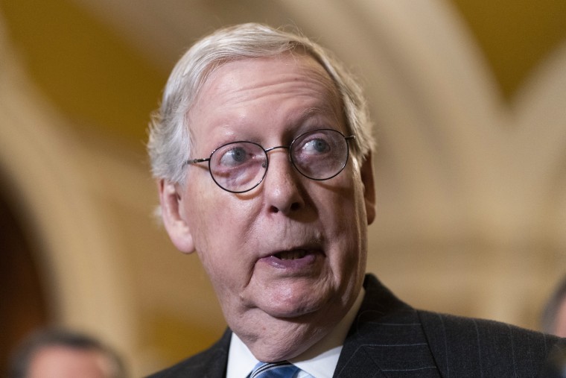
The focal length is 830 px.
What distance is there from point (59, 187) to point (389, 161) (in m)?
3.11

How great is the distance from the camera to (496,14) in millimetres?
6898

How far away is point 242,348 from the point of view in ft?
7.63

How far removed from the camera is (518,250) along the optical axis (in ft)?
25.8

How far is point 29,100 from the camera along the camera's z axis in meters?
7.13

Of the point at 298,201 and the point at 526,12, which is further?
the point at 526,12

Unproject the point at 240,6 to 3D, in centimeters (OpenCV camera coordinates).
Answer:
(-34, -147, 670)

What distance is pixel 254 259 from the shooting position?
6.88 feet

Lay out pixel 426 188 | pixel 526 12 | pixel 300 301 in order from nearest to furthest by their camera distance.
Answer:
pixel 300 301
pixel 526 12
pixel 426 188

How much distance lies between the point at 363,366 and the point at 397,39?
5342 millimetres

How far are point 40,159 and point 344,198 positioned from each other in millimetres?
5693

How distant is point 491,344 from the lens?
206 centimetres

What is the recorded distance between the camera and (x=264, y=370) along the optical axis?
2164 mm

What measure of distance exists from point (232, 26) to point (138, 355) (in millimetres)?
5633

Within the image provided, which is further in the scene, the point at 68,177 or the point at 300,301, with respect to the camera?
the point at 68,177

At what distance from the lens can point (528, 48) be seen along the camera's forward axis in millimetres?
7137

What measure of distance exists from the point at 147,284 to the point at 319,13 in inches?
120

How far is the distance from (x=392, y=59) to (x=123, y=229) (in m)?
2.93

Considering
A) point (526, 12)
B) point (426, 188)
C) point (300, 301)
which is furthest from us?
point (426, 188)

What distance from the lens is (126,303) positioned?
25.1ft

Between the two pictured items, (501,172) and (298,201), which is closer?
(298,201)

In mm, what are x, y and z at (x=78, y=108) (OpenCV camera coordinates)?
(-1813, -713, 7375)

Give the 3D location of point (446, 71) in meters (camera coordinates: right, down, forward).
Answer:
(1.43, -1.03, 7.27)
